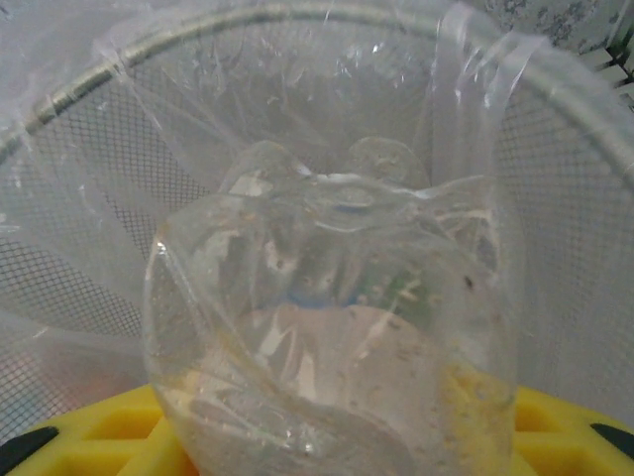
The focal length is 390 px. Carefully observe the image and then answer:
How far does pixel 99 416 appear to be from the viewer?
0.224 feet

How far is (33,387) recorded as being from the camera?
0.181 metres

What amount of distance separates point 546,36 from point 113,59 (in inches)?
17.98

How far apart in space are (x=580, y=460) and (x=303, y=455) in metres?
0.045

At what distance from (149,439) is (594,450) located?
2.63 inches

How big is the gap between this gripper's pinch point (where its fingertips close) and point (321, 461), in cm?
5.3

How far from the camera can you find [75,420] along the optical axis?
66 millimetres

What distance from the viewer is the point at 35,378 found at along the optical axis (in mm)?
182

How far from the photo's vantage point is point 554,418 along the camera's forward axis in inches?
2.54

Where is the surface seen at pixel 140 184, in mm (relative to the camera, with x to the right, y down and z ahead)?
(-69, -21, 149)

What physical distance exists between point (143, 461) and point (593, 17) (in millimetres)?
543

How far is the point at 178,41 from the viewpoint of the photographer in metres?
0.127

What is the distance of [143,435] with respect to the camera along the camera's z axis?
72 millimetres

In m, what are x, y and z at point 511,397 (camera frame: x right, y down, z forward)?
(0.036, 0.030, 0.072)

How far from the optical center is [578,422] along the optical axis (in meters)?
0.062

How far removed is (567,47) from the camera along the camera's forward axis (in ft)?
1.422

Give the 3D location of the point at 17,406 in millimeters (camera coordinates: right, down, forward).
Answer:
(-136, 76, 174)

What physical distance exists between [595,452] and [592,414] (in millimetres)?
13
